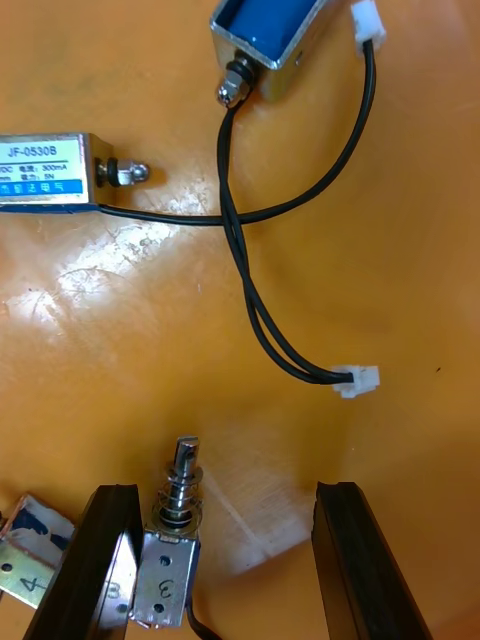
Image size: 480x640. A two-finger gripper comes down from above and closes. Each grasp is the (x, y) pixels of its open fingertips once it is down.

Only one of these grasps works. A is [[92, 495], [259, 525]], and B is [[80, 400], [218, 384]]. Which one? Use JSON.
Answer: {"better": "A", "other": "misses"}

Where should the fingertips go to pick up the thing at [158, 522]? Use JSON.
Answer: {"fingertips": [[109, 507], [243, 523]]}

